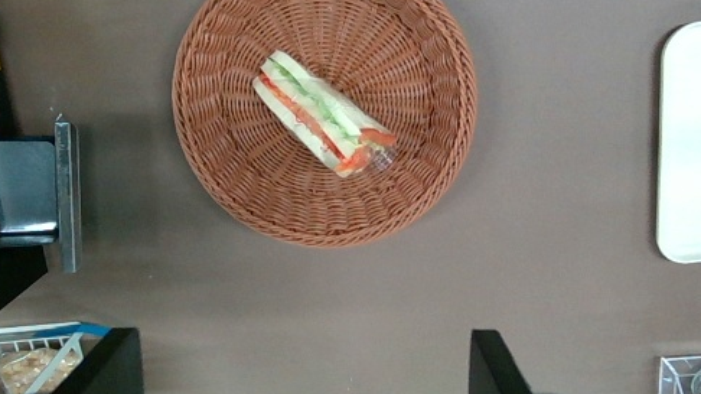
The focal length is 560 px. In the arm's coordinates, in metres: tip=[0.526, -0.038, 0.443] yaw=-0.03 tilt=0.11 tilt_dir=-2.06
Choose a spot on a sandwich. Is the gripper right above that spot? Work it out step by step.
Sandwich: pixel (323, 113)
Going straight down, the gripper lands at: (353, 117)
Gap right in the picture ≈ -0.027 m
Gap up in the picture ≈ 0.003 m
Picture right, in the arm's axes = (cos(yaw), sin(yaw)) = (cos(-0.03), sin(-0.03)) = (1.000, -0.030)
Picture up, in the arm's axes = (-sin(yaw), cos(yaw)) = (0.030, 1.000)
Move = gap right × picture right + gap up × picture up = -0.027 × (1.000, -0.030) + 0.003 × (0.030, 1.000) = (-0.027, 0.004) m
Goal = tip + move = (0.526, -0.038) + (-0.027, 0.004) = (0.499, -0.034) m
Distance to move = √((-0.027)² + 0.004²) = 0.027 m
Lined up (within 0.02 m)? 0.027 ≥ 0.02, so no
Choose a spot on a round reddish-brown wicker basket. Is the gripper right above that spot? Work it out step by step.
Round reddish-brown wicker basket: pixel (232, 189)
Going straight down, the gripper lands at: (353, 117)
Gap right in the picture ≈ -0.129 m
Gap up in the picture ≈ -0.088 m
Picture right, in the arm's axes = (cos(yaw), sin(yaw)) = (cos(-0.03), sin(-0.03)) = (1.000, -0.030)
Picture up, in the arm's axes = (-sin(yaw), cos(yaw)) = (0.030, 1.000)
Move = gap right × picture right + gap up × picture up = -0.129 × (1.000, -0.030) + (-0.088) × (0.030, 1.000) = (-0.132, -0.084) m
Goal = tip + move = (0.526, -0.038) + (-0.132, -0.084) = (0.394, -0.122) m
Distance to move = √((-0.132)² + (-0.084)²) = 0.156 m
Lined up (within 0.02 m)? 0.156 ≥ 0.02, so no
